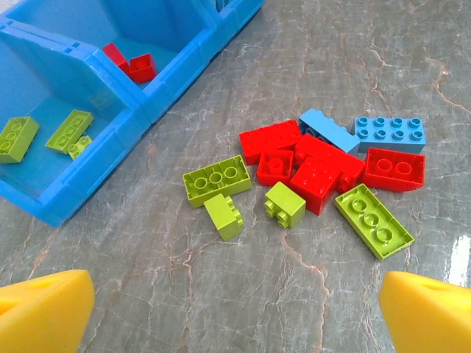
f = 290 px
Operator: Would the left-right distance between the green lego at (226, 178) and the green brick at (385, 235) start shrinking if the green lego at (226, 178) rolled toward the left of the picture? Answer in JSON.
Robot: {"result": "no"}
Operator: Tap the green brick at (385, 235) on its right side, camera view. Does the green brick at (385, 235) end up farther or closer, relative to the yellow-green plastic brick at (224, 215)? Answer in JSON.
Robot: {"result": "closer"}
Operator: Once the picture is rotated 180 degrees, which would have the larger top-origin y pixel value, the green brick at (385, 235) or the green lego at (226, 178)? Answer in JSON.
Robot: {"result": "the green lego"}
